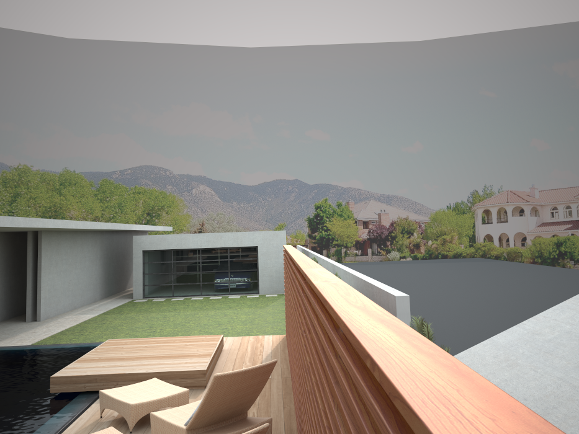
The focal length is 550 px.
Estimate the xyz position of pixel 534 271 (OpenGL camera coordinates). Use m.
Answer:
(16.46, -3.64, -37.30)

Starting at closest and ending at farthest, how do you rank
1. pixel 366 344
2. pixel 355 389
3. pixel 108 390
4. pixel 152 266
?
pixel 366 344 < pixel 355 389 < pixel 108 390 < pixel 152 266

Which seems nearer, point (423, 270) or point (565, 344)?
point (565, 344)

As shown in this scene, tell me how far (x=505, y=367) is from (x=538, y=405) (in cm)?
170

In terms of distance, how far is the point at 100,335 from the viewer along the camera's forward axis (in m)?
15.4

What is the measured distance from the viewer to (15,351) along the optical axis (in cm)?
1032

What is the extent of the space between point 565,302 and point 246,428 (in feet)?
28.5

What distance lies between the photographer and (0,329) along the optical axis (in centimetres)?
1696

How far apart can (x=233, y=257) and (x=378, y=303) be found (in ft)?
54.8

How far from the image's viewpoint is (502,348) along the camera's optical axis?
10560 millimetres

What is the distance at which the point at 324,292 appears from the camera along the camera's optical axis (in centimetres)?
220

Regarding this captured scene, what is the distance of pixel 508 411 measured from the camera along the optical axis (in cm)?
73

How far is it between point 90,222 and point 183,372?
1295cm

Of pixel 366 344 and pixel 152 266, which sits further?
pixel 152 266

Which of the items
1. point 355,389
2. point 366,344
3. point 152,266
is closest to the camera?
point 366,344

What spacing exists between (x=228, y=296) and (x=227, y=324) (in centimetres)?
797

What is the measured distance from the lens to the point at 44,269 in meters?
18.7

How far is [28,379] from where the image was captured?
819cm

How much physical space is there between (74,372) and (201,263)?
681 inches

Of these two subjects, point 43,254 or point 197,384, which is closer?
point 197,384

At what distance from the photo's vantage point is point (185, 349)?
8681mm

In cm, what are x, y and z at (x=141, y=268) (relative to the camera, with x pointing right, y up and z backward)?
(-655, -225, -2449)

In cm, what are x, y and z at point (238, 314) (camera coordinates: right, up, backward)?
(-168, -322, -1846)
